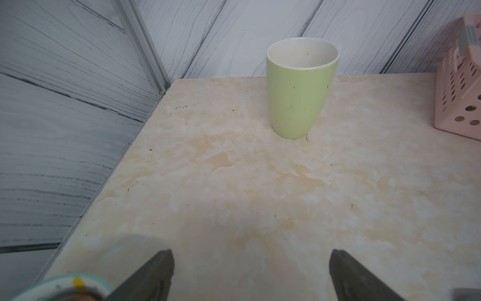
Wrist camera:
how wide the green mug is?
a: 3 centimeters
b: 5 centimeters
c: 7 centimeters
d: 10 centimeters
c: 7 centimeters

